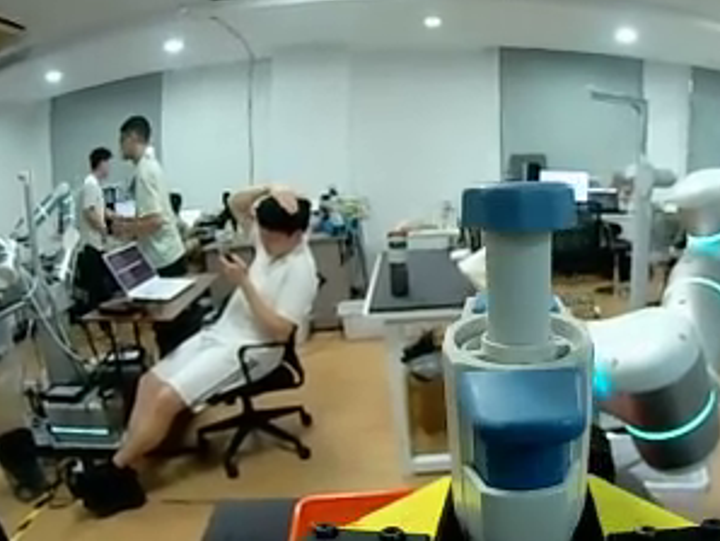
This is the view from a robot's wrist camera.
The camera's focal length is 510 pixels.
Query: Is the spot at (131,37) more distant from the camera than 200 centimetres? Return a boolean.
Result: True
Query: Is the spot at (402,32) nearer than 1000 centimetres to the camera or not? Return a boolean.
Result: True
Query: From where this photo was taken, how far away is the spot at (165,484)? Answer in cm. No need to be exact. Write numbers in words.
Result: Two hundred eleven centimetres.
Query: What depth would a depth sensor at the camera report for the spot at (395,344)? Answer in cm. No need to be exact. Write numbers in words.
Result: One hundred ninety-seven centimetres.
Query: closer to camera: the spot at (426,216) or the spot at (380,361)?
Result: The spot at (380,361).
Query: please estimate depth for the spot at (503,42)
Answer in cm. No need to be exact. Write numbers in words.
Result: Four hundred seventy-five centimetres.
